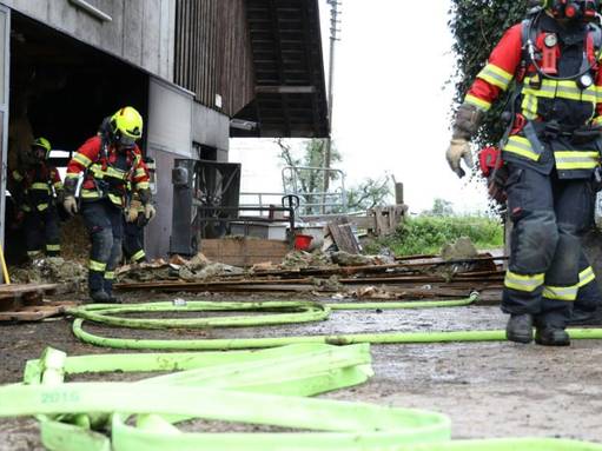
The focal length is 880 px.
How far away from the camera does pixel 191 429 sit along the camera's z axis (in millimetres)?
2785

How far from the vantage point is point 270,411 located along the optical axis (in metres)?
2.38

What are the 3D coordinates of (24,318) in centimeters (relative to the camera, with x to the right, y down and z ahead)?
(-202, 68, 650)

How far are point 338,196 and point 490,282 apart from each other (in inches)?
651

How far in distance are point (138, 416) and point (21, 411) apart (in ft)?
1.06

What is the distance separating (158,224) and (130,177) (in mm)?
7043

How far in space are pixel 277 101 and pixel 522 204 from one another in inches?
762

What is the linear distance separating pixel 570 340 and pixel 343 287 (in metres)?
5.06

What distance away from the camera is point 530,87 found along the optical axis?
4.95 metres

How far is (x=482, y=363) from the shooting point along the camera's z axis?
4.24 metres

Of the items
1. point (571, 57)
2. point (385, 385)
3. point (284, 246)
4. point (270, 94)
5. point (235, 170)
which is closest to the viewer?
point (385, 385)

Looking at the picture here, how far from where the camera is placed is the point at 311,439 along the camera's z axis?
221 cm

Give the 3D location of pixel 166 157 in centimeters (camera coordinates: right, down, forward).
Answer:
(-234, -119, 1548)

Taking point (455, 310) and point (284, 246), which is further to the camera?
point (284, 246)

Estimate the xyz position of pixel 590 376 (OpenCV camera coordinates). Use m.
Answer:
(1.24, 0.64, 3.74)

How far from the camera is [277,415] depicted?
2377 millimetres

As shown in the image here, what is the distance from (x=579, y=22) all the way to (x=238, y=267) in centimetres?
858

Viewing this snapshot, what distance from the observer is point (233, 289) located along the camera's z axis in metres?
9.83

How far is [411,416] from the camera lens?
2.44 metres

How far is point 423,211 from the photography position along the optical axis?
34.3 meters

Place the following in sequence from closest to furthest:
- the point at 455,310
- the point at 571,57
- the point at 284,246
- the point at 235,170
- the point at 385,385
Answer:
the point at 385,385 < the point at 571,57 < the point at 455,310 < the point at 284,246 < the point at 235,170

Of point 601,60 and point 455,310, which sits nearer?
point 601,60

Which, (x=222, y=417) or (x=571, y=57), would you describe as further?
(x=571, y=57)
